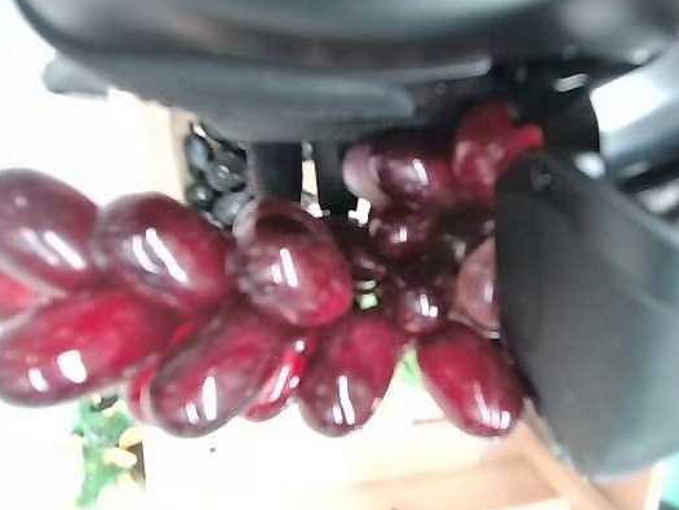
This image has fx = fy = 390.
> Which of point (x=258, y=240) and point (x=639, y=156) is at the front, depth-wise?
point (x=639, y=156)
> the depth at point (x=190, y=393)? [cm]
7.3cm
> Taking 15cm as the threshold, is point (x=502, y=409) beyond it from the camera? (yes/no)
no
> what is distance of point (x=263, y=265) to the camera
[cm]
7.9cm
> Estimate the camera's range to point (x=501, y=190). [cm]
6.7cm
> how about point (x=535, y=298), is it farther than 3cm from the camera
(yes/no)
yes
